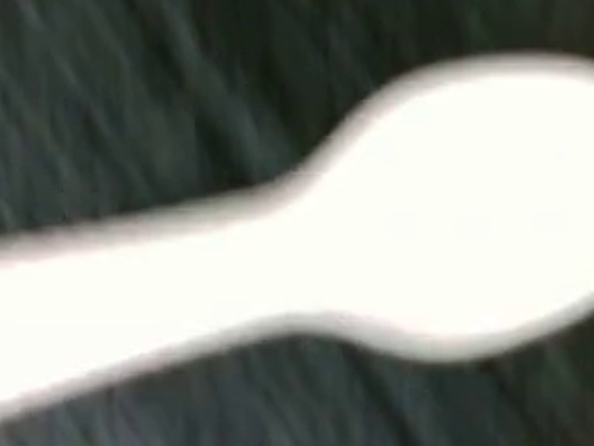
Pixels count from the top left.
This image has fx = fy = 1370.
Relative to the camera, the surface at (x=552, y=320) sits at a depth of 0.223 m.
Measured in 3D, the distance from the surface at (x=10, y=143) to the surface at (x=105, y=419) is 0.049 m.
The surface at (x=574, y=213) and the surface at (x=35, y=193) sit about 0.090 m from each other.
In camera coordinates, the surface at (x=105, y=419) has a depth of 0.235 m.
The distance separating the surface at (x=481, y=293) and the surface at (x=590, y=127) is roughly 0.032 m.
